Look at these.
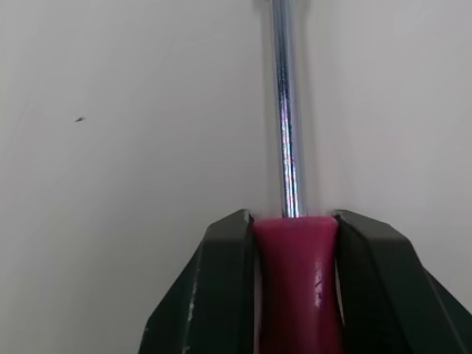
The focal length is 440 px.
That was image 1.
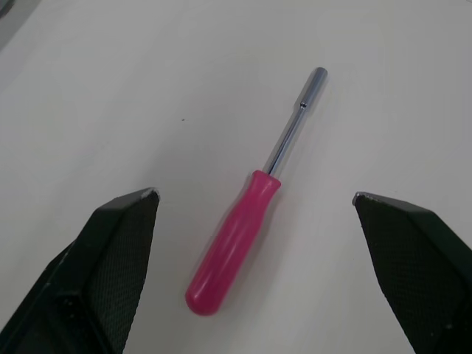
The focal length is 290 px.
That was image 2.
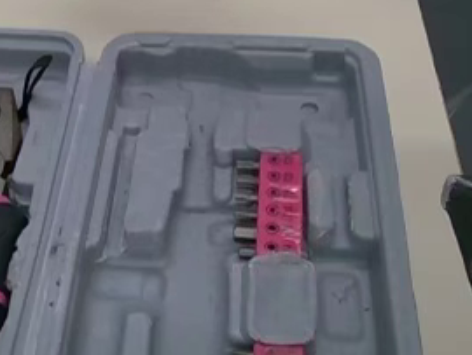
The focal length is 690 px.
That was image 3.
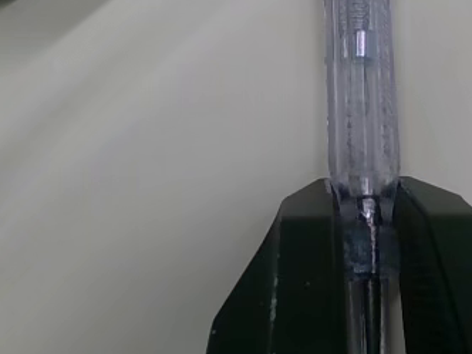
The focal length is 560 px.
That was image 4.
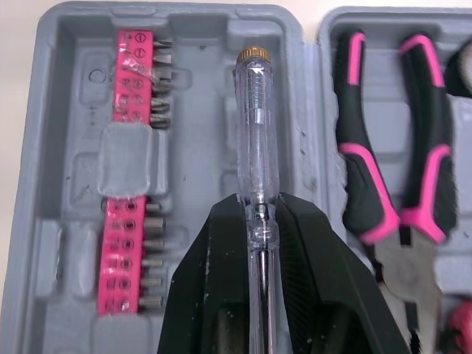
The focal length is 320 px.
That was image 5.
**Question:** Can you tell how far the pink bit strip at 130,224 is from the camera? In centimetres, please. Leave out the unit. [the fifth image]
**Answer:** 13

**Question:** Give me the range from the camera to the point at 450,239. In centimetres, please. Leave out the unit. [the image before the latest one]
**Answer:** 7

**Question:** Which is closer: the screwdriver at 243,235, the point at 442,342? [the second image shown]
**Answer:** point at 442,342

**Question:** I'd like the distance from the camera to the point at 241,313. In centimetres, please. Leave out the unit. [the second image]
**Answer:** 16

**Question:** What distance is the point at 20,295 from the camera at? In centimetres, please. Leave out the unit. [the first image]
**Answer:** 10

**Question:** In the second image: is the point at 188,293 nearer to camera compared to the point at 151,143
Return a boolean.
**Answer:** true

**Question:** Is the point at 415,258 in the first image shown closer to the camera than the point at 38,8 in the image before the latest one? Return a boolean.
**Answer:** true

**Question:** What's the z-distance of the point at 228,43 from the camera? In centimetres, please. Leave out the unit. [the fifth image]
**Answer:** 15

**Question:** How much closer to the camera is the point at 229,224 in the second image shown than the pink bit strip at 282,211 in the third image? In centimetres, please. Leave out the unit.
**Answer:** 9

